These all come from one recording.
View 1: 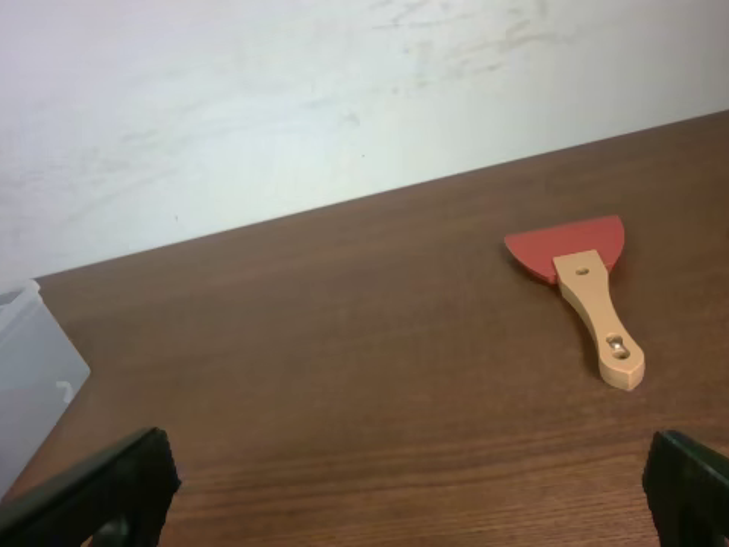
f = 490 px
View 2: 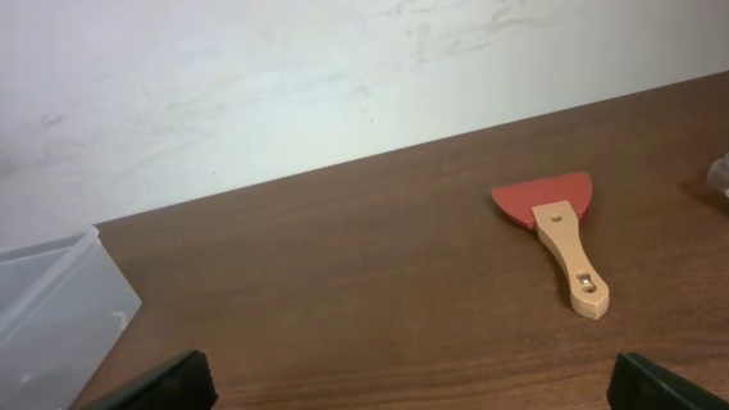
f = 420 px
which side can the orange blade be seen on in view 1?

right

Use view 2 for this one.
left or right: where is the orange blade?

right

